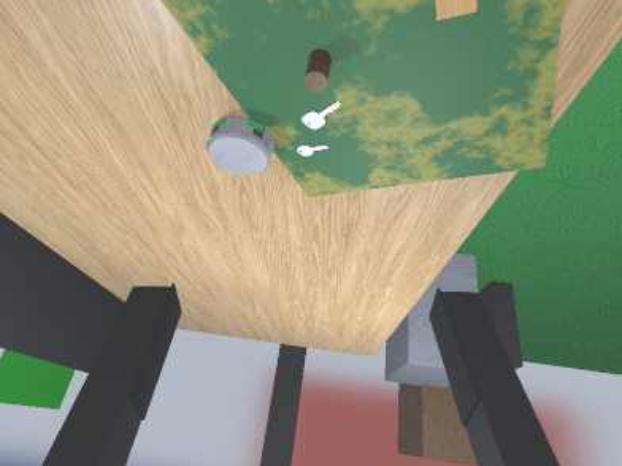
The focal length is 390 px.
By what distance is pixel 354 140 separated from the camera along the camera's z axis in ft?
1.625

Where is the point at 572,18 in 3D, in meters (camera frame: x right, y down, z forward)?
(0.224, -0.185, 0.327)

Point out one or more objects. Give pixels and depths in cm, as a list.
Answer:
- can (240,145): 47.9 cm
- cylinder (318,70): 36.7 cm

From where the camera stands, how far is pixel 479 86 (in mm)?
398

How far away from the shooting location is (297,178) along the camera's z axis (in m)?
0.588

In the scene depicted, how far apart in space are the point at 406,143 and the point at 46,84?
0.465m

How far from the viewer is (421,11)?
0.336 m

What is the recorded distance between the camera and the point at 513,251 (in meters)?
2.288

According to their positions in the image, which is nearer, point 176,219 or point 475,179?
point 475,179

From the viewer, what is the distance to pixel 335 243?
0.775 m

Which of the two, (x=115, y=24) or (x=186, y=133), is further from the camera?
(x=186, y=133)

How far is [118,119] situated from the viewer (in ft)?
1.715

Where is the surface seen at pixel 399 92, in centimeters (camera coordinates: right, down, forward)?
(9.6, -15.4, 41.8)

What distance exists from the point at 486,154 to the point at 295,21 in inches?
11.31

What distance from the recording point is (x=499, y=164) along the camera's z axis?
1.642 ft

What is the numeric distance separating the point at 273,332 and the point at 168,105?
1.207 meters

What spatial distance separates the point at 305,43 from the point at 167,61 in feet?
0.529
